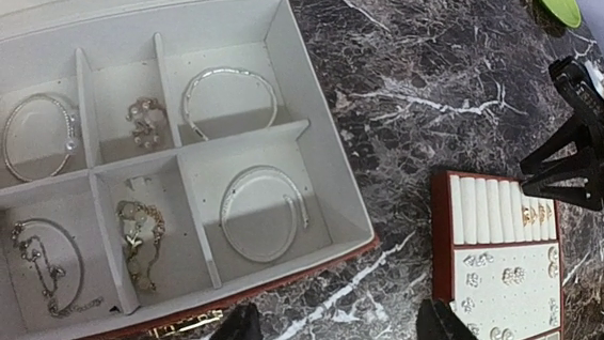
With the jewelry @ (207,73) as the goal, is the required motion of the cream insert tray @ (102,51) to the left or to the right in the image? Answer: right
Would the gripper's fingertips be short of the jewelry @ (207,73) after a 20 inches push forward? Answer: no
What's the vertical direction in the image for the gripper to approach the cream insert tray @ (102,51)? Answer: up
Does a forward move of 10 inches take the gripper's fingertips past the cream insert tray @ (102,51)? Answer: yes
